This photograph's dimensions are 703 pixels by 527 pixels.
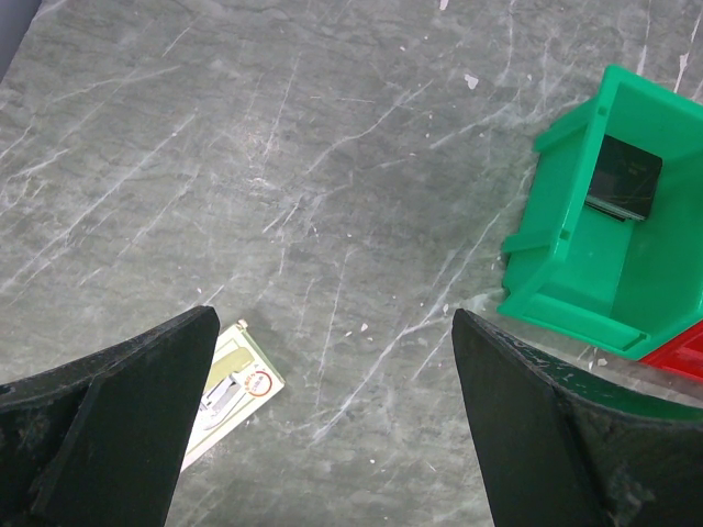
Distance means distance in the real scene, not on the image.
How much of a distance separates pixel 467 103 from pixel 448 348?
0.663 feet

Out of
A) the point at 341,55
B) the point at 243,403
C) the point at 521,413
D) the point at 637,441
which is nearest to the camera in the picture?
the point at 637,441

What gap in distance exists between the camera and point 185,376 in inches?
5.07

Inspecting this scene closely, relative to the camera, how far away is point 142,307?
31.2 cm

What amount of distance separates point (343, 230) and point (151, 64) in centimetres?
19.2

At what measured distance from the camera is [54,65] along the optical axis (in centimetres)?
31.3

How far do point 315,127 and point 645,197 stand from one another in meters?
0.276

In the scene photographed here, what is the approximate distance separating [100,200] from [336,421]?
0.786 ft

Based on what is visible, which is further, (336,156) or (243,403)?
(336,156)

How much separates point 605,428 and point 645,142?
356 millimetres

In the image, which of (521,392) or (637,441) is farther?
(521,392)

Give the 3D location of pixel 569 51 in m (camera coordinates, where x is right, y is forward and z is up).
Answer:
(0.192, 0.373, 0.189)

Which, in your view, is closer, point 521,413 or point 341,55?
point 521,413

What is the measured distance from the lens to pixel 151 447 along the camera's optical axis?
0.352ft

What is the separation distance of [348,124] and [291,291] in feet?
0.457

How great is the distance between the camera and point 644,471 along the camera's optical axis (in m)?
0.063

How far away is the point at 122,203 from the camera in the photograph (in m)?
0.314

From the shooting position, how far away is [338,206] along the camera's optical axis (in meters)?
0.336

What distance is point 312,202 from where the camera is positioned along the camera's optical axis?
333 mm

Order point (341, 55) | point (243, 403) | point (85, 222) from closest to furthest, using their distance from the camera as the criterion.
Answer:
point (243, 403), point (85, 222), point (341, 55)

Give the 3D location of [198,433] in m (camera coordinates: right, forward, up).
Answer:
(-0.099, 0.279, -0.109)

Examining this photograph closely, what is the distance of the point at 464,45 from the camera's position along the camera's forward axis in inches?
14.14

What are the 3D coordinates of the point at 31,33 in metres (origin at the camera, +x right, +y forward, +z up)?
(-0.234, 0.313, 0.171)
